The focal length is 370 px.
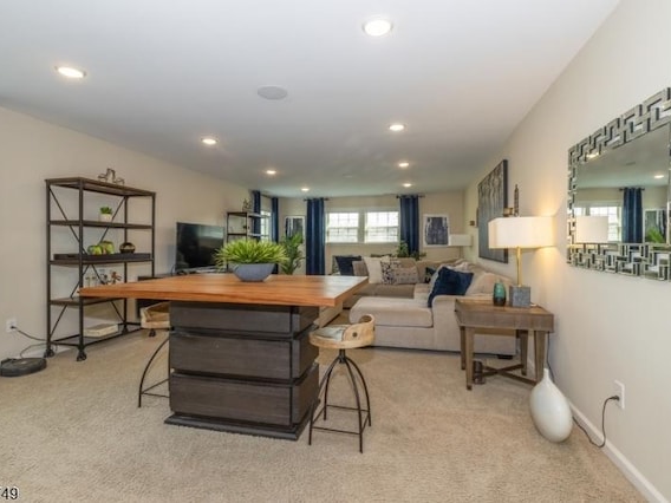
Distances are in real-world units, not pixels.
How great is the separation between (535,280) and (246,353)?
8.38ft

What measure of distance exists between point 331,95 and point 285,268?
5135 millimetres

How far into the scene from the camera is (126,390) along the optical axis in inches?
114

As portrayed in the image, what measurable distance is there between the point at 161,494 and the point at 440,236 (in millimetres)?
7829

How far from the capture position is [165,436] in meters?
2.21

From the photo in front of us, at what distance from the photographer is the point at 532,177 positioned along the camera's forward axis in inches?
131

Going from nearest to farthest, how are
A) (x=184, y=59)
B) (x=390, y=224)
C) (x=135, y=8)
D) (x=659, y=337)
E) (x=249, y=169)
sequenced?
(x=659, y=337)
(x=135, y=8)
(x=184, y=59)
(x=249, y=169)
(x=390, y=224)

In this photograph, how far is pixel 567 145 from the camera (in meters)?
2.56

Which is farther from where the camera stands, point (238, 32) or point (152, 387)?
point (152, 387)

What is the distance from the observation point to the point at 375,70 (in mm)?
2596

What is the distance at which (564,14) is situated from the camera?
1992 millimetres

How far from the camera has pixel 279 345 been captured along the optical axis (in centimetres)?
219

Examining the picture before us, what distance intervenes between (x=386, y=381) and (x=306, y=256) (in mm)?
6322

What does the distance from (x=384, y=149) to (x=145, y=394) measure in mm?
3670

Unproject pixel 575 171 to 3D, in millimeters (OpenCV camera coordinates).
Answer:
(1535, -509, 2383)

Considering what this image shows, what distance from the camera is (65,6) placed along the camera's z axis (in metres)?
1.92

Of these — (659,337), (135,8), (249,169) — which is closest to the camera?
(659,337)

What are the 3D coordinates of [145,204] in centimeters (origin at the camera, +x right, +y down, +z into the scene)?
(-258, -63, 503)

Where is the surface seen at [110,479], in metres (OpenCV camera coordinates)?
(-1.10, 1.12, 1.81)

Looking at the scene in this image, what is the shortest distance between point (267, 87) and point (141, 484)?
2662mm

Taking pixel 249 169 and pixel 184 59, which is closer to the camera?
pixel 184 59

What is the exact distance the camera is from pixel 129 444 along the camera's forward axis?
212 cm

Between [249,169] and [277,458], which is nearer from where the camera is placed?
[277,458]
